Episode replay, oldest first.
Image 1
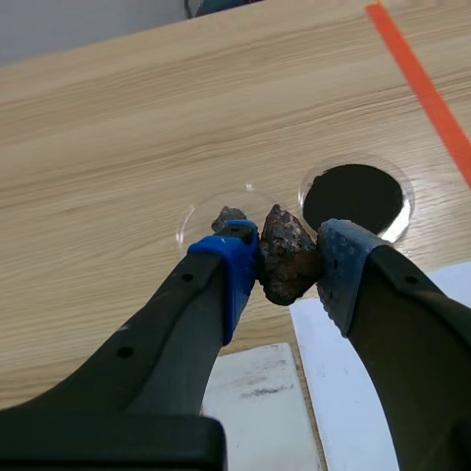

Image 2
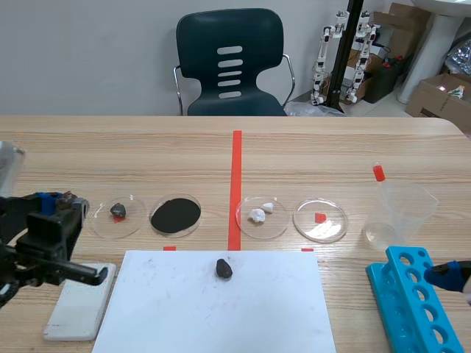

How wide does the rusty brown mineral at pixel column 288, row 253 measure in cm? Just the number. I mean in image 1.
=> 2.3
